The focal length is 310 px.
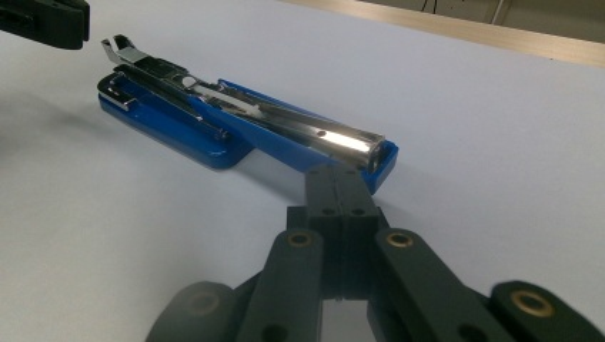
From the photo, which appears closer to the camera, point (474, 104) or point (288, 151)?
point (288, 151)

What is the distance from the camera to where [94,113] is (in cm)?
22.2

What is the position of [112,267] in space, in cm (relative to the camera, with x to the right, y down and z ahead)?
(-8.5, 4.4, 13.8)

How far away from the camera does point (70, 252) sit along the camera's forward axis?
14.4 centimetres

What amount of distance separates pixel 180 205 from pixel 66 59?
23.4 cm

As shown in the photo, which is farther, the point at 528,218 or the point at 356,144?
the point at 528,218

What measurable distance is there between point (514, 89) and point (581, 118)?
0.043 meters

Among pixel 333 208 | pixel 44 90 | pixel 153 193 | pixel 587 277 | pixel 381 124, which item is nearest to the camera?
pixel 333 208

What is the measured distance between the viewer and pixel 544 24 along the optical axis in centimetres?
109.6

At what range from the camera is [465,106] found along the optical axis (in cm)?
20.3

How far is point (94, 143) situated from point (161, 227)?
92 mm

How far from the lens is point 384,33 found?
0.283 metres

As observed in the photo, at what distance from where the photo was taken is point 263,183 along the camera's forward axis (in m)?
0.167

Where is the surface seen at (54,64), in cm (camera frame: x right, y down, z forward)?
(-22.4, -9.6, 27.8)

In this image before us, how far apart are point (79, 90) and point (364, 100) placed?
0.732 feet

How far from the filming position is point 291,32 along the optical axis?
29.7 centimetres

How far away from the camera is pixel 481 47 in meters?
0.257
